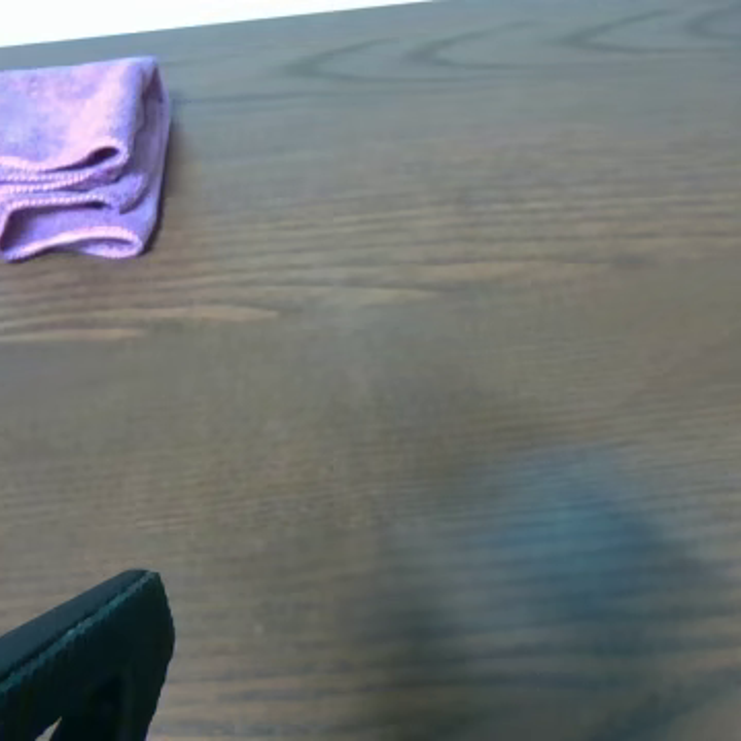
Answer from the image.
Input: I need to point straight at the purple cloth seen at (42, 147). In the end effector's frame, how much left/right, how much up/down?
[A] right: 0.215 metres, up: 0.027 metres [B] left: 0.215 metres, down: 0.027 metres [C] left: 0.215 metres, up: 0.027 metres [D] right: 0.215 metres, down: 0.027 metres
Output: C
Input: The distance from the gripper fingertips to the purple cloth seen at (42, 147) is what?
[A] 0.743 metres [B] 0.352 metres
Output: B
